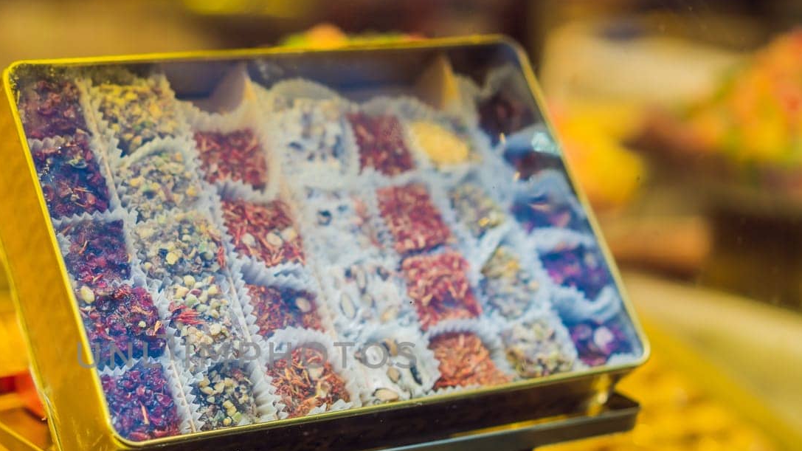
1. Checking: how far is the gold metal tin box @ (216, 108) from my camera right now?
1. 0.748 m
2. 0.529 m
1
